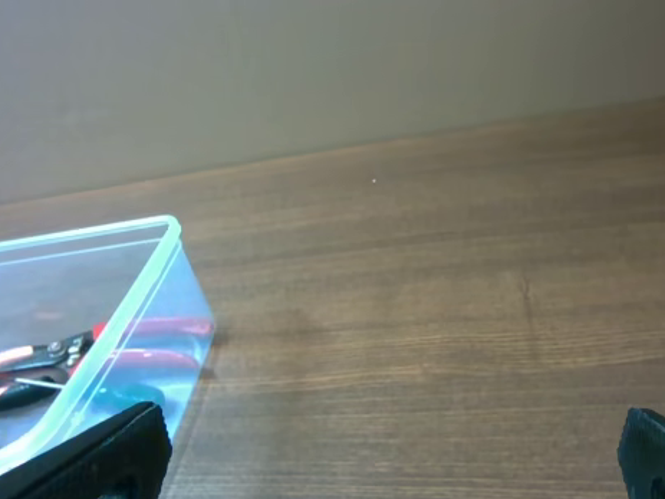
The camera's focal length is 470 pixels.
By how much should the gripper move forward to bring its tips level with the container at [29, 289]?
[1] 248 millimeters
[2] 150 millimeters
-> 1
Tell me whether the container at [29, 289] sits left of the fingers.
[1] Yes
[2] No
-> 1
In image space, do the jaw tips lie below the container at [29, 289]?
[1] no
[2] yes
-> 2
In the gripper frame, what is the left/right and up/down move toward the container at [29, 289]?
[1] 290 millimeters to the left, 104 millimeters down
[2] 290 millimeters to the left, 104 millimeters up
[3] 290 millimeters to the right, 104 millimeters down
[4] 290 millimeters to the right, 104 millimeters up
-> 1
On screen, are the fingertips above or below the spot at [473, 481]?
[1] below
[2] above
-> 2
